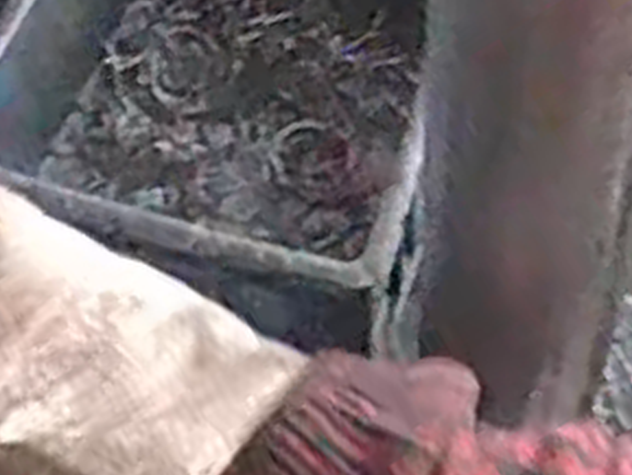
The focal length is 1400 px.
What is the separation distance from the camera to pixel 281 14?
989mm

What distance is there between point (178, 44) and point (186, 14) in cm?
2.5

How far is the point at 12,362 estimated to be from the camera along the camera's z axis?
372mm

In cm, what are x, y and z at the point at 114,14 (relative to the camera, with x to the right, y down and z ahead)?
(-14.0, -15.5, 97.2)

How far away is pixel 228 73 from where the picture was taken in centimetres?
97.2

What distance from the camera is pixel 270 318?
0.762m

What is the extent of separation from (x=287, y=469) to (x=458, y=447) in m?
0.045

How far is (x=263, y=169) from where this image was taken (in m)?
0.928

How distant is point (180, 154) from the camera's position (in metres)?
0.940

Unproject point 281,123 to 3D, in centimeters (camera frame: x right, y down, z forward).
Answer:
(-2.4, -7.7, 94.5)

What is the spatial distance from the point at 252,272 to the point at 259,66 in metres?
0.256

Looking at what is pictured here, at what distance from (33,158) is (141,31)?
0.131 meters

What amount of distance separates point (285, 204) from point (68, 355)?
0.537 metres

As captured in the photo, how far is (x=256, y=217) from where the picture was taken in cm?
89.4

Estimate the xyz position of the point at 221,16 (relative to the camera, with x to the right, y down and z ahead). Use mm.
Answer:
(-67, -156, 989)

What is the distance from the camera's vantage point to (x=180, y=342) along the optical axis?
38.6cm

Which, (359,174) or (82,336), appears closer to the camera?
(82,336)

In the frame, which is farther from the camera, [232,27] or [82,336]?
[232,27]

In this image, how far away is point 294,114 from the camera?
0.948 metres

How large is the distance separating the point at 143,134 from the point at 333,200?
0.142m
